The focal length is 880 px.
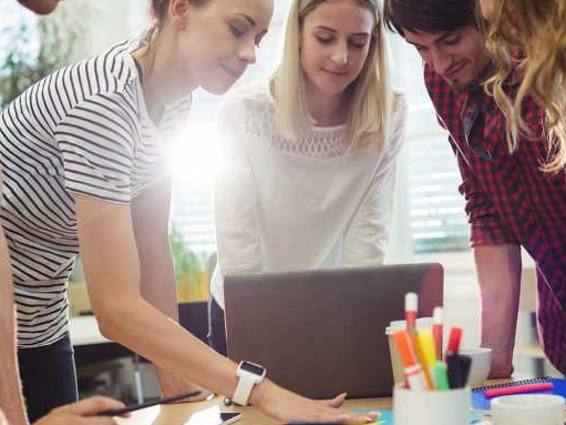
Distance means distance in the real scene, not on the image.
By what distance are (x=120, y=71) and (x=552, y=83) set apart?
81 centimetres

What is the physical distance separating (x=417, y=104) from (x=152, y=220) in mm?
3451

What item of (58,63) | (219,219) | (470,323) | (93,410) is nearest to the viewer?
(93,410)

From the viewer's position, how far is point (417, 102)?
16.9 feet

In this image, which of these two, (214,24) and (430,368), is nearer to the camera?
(430,368)

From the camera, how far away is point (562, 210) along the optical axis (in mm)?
1872

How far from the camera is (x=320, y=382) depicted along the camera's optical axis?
1.50m

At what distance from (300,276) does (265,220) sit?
738 millimetres

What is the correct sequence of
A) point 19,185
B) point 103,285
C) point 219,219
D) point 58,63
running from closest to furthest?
point 103,285 < point 19,185 < point 219,219 < point 58,63

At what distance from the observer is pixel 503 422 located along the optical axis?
1.04 meters

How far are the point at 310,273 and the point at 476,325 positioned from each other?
11.0 feet

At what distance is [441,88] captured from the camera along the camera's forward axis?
2040mm

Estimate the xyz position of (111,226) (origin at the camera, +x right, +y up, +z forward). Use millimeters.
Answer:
(-289, -25, 1506)

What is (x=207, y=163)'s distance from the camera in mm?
5741

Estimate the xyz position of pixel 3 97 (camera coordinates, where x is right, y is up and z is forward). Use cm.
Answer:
(-178, 74, 578)

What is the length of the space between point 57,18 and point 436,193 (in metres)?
2.91

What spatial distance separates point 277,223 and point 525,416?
1235 millimetres

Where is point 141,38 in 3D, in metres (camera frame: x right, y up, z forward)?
(-0.30, 0.37, 1.89)

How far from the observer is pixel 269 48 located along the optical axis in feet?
19.2

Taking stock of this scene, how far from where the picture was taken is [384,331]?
1.47 m

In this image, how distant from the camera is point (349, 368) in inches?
58.8

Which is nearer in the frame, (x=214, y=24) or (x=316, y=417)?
(x=316, y=417)
